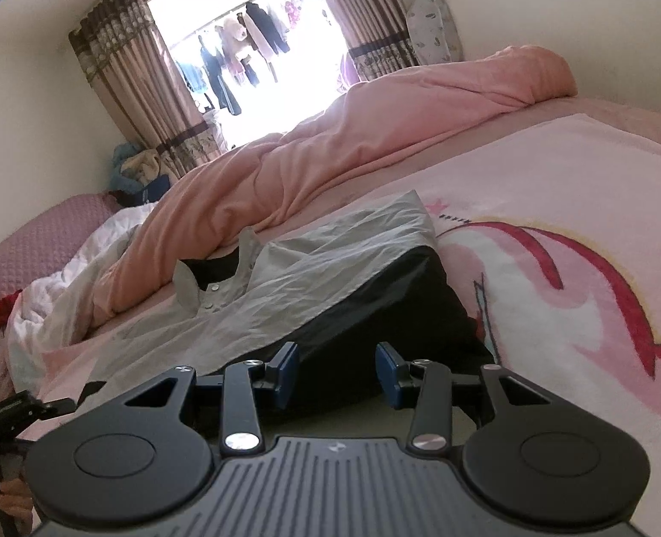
The depth at the spot at <311, 288> is 28.4 cm.
The spot at <179, 306> is farther from the camera than the spot at <533, 391> by 37.6 cm.
From where the picture was taken, the spot at <411, 449> is about 5.5 cm away.
The distance from the camera to the spot at <227, 119> minus the distance to the spot at <214, 396> comes out to 231.6 cm.
The photo places the spot at <376, 215> at a depth of 35.5 cm.
The direct distance between the spot at <179, 306> and the spot at <376, 215> works out to 31.7 cm.
